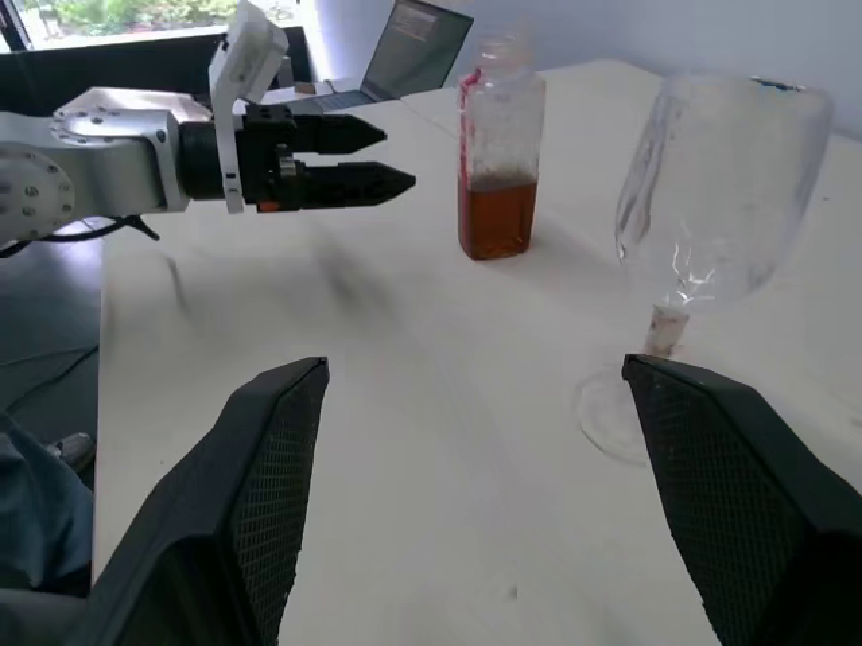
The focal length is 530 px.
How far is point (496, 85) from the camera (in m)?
0.336
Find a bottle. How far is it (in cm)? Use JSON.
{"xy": [501, 97], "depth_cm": 34.0}
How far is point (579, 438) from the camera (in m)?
0.285
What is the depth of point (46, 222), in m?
0.294
